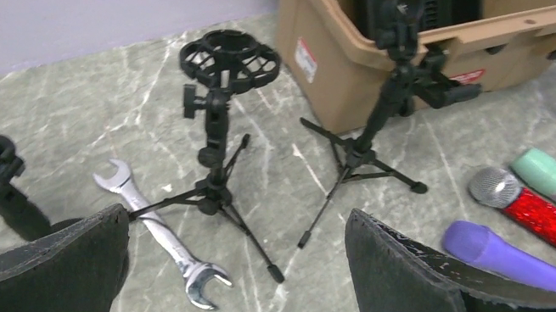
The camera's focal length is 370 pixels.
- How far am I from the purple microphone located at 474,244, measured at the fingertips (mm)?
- About 367 mm straight-line.
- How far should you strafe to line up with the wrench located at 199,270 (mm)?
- 52 mm left, roughly.
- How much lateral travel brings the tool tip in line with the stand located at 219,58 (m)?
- Roughly 0.025 m left.
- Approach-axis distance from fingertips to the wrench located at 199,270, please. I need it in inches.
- About 3.4 in.
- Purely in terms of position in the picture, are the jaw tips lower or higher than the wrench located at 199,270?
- In the picture, the jaw tips appear higher than the wrench located at 199,270.
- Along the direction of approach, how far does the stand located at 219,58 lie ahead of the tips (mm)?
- 202 mm along the approach axis.
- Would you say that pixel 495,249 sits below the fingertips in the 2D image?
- Yes.
